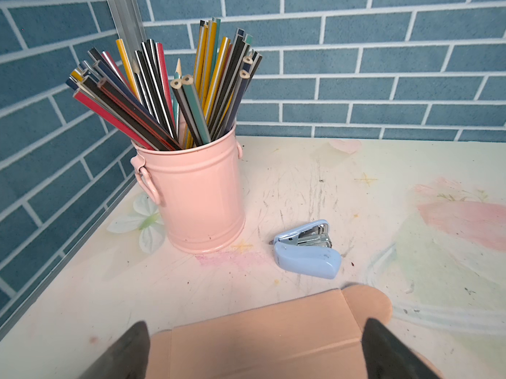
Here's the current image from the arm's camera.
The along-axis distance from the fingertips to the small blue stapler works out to 11 centimeters.
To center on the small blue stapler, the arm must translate right.
